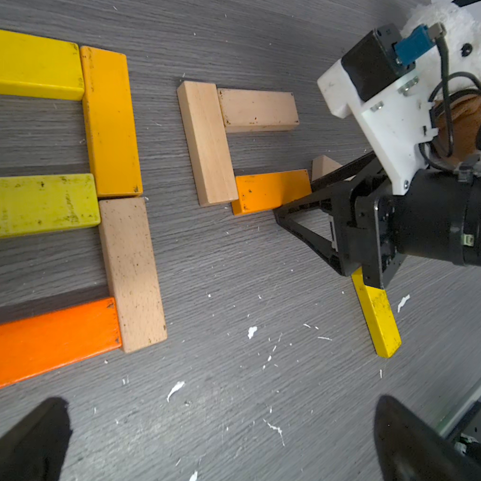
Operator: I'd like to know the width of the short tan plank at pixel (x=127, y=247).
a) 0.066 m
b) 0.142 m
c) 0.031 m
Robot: c
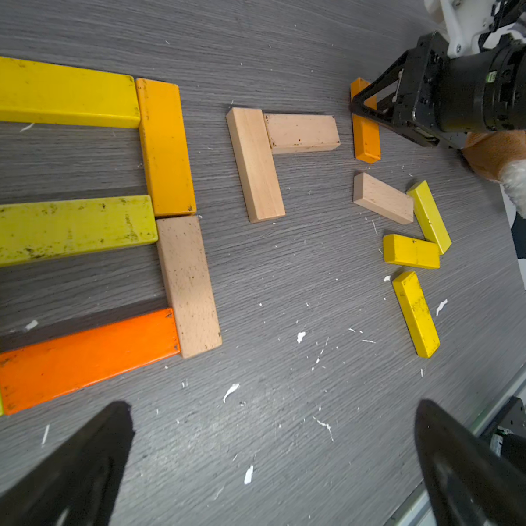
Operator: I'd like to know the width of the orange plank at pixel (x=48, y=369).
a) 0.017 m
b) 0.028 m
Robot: b
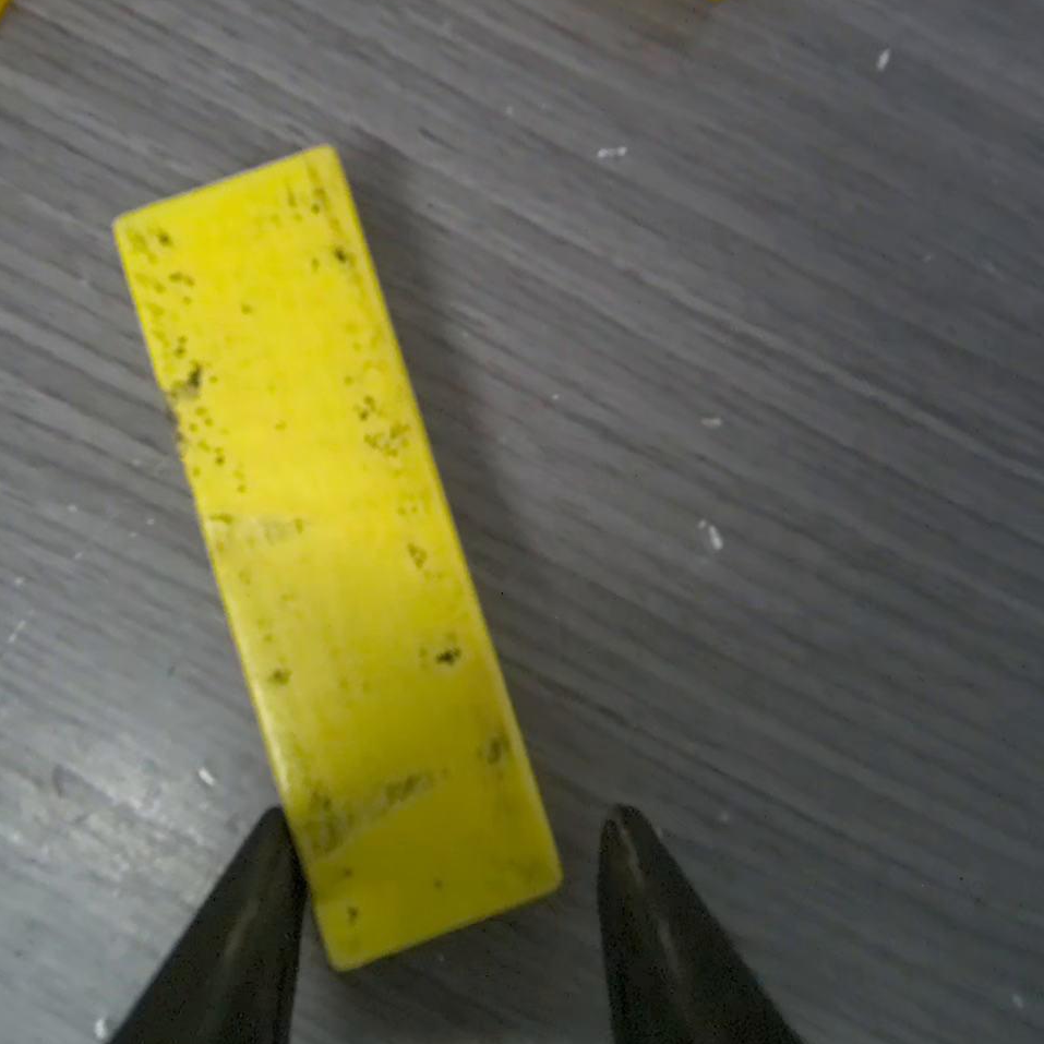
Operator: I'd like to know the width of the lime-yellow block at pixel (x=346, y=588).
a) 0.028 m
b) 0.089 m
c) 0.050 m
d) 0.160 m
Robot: a
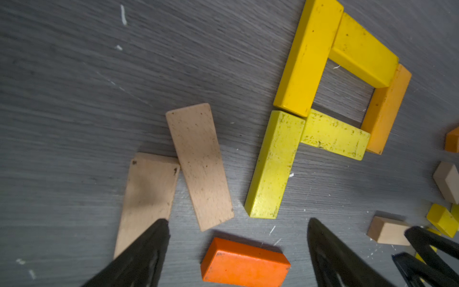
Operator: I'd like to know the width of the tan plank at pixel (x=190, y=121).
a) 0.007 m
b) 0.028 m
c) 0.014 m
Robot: b
